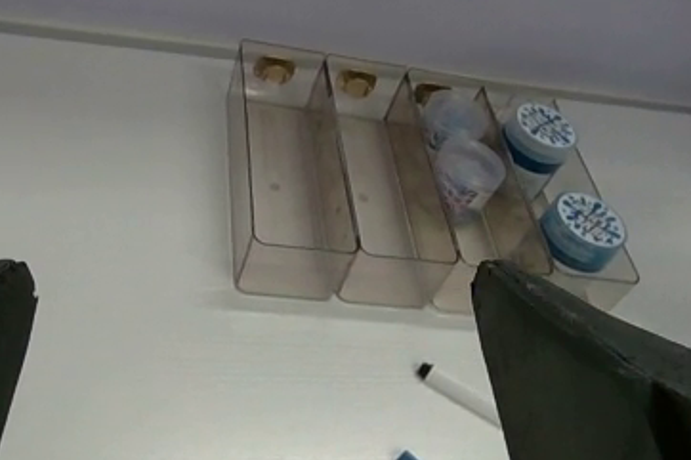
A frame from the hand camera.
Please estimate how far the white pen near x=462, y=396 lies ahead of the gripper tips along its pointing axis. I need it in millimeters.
Close to 141 mm.
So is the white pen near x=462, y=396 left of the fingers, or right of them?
Right, I think.
